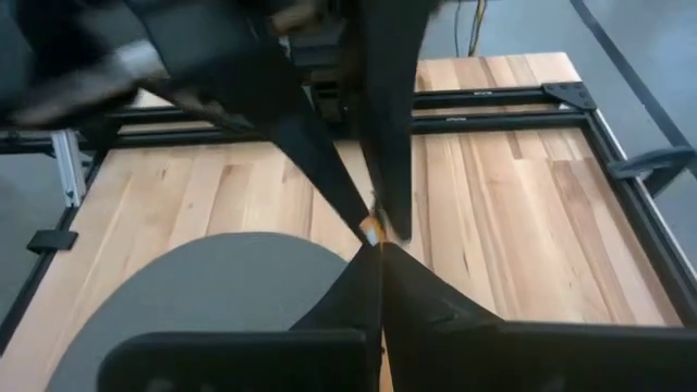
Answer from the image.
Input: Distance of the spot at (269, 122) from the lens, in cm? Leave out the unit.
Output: 9.5
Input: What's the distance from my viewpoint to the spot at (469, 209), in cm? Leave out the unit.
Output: 44.9
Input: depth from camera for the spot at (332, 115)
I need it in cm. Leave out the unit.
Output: 50.3
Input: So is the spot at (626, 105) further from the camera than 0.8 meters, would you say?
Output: Yes.
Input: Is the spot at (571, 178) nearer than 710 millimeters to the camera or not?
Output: Yes.
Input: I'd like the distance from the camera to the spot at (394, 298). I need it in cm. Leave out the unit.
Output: 8.1
